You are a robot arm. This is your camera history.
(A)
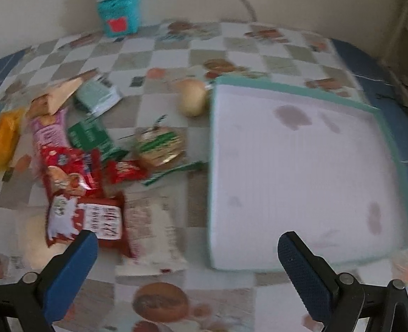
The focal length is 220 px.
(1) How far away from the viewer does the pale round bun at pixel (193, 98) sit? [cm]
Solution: 25.4cm
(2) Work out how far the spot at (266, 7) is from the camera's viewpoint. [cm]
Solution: 40.8cm
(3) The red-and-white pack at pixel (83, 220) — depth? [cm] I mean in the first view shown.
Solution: 15.8cm
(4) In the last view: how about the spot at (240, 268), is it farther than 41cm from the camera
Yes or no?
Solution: no
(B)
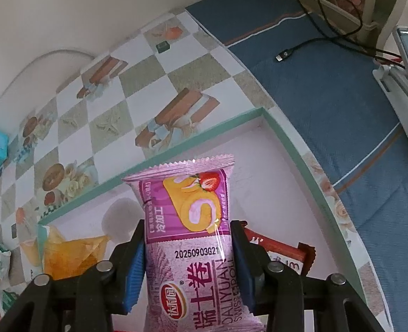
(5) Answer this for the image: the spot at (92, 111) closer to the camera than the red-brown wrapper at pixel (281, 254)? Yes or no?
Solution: no
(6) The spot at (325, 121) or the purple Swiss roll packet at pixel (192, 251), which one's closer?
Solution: the purple Swiss roll packet at pixel (192, 251)
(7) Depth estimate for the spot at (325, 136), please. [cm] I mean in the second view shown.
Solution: 19.7cm
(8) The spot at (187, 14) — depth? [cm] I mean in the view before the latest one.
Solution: 42.0cm
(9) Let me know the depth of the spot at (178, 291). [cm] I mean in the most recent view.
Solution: 8.4cm
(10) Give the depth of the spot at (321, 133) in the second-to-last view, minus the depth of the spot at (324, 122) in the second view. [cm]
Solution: 7.1cm
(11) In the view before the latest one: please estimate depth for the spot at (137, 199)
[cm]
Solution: 21.4cm
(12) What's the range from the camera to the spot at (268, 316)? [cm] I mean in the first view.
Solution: 16.4cm
